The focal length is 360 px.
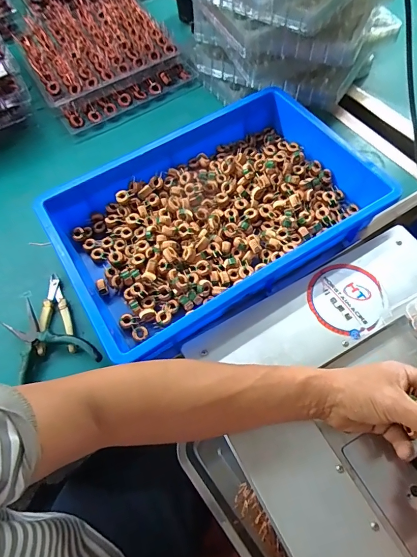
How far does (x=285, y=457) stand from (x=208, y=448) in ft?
0.615

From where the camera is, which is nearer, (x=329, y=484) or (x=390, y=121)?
(x=329, y=484)

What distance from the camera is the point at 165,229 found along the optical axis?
522mm

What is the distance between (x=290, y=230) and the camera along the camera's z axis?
527 mm

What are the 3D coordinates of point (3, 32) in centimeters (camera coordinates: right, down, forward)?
(-44.5, -53.4, 78.3)

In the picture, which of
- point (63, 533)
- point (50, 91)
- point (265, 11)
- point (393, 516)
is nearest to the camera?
point (63, 533)

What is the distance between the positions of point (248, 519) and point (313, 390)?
0.255 metres

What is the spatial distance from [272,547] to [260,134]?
24.45 inches

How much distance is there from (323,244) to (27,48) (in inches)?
28.03

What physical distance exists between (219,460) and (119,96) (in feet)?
2.198

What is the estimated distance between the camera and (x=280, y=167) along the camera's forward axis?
582 millimetres

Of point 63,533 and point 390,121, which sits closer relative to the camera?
point 63,533

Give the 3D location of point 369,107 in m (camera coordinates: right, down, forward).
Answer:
(0.316, -0.334, 0.706)

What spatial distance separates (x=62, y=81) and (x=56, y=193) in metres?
0.309

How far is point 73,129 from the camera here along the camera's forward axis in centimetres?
68.6

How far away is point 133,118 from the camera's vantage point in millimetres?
703

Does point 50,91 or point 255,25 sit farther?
point 50,91

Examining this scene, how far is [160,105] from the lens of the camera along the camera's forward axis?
2.352ft

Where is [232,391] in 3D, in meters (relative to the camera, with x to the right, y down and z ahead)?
(0.024, 0.113, 0.361)

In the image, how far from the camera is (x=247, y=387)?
0.362m

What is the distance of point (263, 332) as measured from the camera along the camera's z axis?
44.4 cm

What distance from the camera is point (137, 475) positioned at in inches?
19.29

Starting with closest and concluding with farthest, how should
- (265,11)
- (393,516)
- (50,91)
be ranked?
(393,516)
(265,11)
(50,91)
